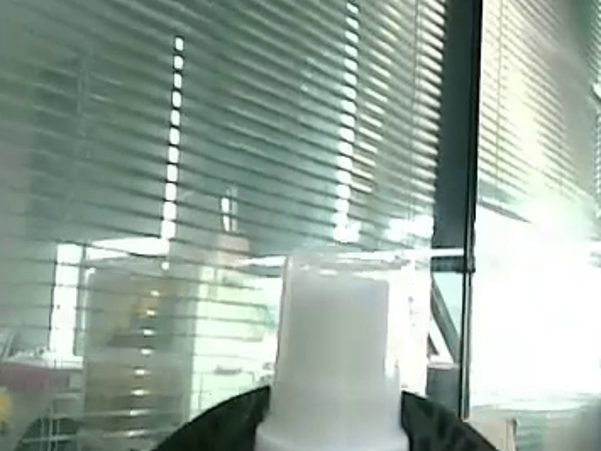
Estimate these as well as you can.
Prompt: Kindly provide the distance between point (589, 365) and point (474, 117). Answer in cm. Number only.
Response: 68.7

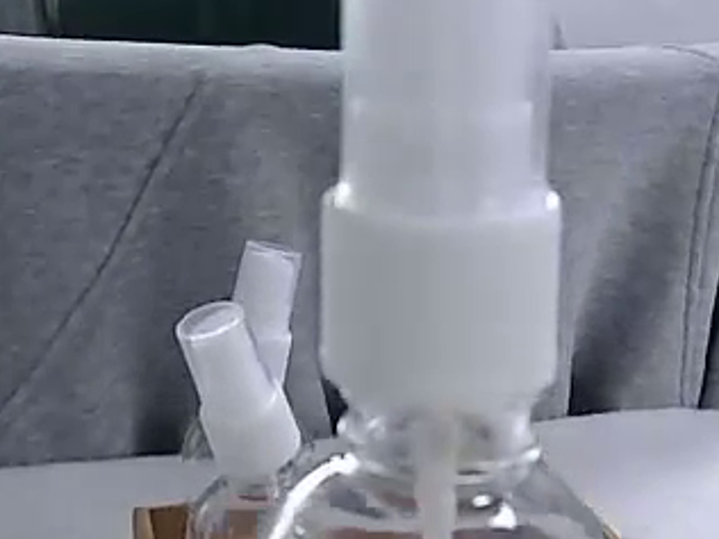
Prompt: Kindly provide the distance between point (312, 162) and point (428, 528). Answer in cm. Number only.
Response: 34.4

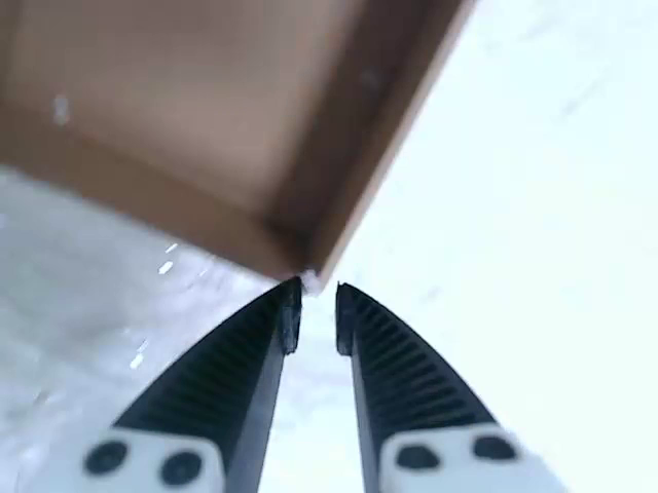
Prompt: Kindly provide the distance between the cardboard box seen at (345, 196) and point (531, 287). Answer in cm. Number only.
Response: 10.9

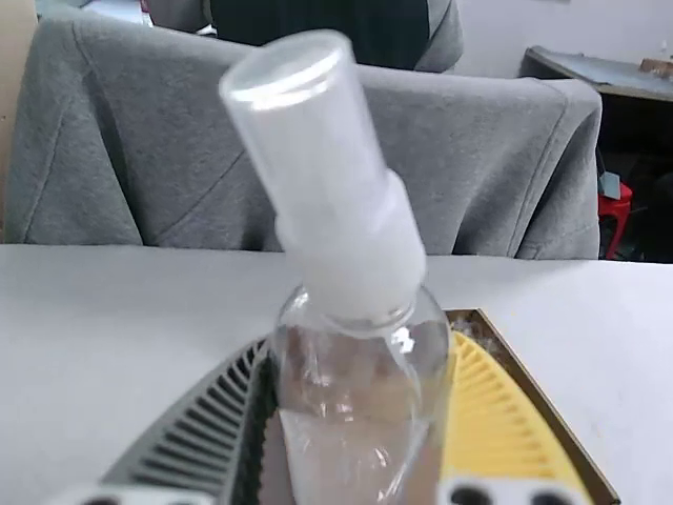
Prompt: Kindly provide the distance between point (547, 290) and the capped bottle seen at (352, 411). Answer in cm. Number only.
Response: 36.9

